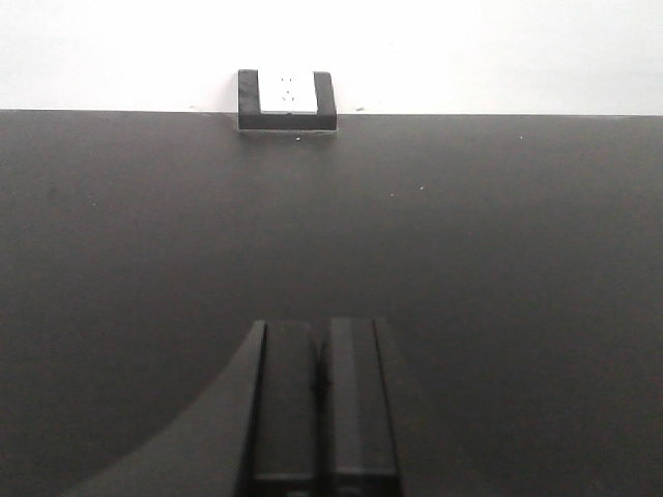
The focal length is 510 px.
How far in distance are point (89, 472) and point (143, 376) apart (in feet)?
0.22

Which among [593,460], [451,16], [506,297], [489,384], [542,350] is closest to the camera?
[593,460]

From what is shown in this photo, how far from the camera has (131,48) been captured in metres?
0.75

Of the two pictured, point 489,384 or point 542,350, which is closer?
point 489,384

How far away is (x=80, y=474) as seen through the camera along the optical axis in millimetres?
257

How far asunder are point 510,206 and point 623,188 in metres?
0.18

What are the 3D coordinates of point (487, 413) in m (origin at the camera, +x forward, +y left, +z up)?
(0.307, -0.101, -0.112)

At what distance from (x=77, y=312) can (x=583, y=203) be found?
534mm

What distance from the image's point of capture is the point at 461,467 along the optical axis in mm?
73

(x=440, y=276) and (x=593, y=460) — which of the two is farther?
(x=440, y=276)

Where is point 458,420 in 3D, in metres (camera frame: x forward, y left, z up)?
(0.301, -0.082, -0.114)

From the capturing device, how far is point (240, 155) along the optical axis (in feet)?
2.18

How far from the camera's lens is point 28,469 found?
0.26 metres

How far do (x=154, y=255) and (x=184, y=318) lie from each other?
95 mm

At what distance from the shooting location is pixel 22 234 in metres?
0.46

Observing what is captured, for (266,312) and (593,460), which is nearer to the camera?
(593,460)

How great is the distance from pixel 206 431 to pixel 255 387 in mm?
14

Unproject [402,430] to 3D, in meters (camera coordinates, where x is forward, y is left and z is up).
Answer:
(0.081, -0.013, -0.032)

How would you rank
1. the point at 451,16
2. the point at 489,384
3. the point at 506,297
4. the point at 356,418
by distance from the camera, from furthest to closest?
1. the point at 451,16
2. the point at 506,297
3. the point at 489,384
4. the point at 356,418

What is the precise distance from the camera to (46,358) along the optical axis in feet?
1.08

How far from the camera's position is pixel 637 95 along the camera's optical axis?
0.93 meters

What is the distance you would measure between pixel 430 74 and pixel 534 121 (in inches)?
7.87

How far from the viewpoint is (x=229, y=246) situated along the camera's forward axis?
461 mm
